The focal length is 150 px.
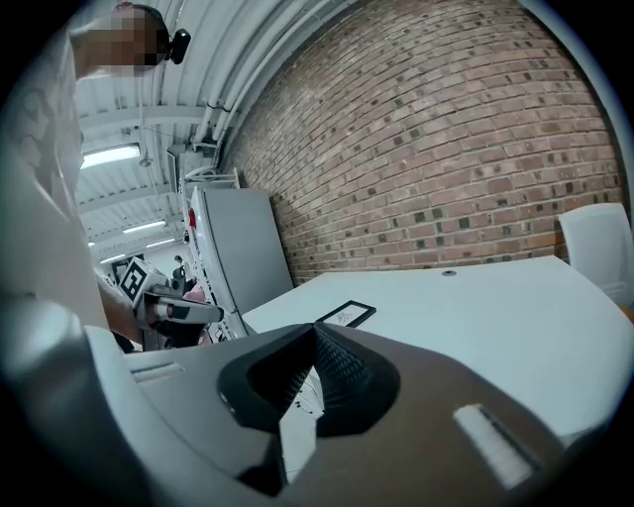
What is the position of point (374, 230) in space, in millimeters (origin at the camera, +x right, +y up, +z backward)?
(315, 111, -727)

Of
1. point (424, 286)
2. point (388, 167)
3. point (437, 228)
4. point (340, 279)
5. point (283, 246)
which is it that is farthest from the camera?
point (283, 246)

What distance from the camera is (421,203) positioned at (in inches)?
21.32

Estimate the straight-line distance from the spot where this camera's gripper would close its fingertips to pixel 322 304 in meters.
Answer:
0.483

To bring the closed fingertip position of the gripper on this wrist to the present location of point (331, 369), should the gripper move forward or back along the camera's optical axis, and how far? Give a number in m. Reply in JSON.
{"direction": "back", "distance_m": 0.033}

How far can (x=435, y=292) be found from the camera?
15.15 inches

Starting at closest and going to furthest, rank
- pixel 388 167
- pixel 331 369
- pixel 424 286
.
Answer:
pixel 331 369 < pixel 424 286 < pixel 388 167

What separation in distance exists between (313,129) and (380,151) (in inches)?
19.49

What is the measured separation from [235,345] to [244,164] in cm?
203.3

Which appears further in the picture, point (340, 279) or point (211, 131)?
point (211, 131)

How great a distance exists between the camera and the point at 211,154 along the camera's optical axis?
1887 millimetres

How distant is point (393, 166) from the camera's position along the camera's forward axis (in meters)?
0.576

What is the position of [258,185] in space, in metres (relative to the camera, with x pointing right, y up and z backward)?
(-0.581, 0.693, -1.432)

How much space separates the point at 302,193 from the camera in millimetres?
1020

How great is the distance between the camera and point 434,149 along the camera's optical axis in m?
0.435

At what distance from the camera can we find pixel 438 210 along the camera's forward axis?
19.68 inches

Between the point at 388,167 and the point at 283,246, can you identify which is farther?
the point at 283,246

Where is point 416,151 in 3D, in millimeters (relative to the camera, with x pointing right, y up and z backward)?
(438, 429, -488)

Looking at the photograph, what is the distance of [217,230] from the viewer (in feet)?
2.922

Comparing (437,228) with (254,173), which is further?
(254,173)

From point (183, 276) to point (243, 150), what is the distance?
2.025 meters

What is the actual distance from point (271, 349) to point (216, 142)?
8.544ft

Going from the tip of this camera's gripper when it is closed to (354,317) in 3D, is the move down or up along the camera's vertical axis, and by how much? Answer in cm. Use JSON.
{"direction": "down", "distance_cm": 13.8}

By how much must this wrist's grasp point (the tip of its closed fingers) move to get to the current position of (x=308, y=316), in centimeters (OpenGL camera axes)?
(-1.1, -17.4, -39.0)

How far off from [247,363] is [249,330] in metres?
1.072

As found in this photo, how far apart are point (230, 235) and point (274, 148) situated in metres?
0.827

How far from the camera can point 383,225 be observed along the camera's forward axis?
2.253 ft
